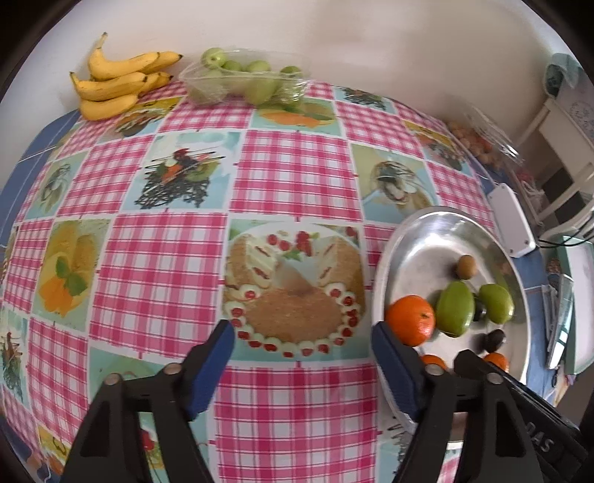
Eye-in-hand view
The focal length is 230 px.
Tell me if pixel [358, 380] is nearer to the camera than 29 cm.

Yes.

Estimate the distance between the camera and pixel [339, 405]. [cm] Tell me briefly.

Pixel [339, 405] has a depth from the camera of 14.4 cm.

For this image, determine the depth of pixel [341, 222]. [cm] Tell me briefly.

From the lens, pixel [341, 222] is about 20.6 cm away.

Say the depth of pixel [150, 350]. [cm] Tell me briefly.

The scene depth at pixel [150, 350] is 13.7 cm.

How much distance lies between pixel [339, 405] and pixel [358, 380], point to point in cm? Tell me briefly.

The Euclidean distance from pixel [339, 405] to pixel [358, 380] measures 2.5 cm.

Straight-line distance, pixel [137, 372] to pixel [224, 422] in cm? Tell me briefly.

Between pixel [137, 372] and pixel [224, 422], the distance is 7.7 cm.

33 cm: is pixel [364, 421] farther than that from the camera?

No.

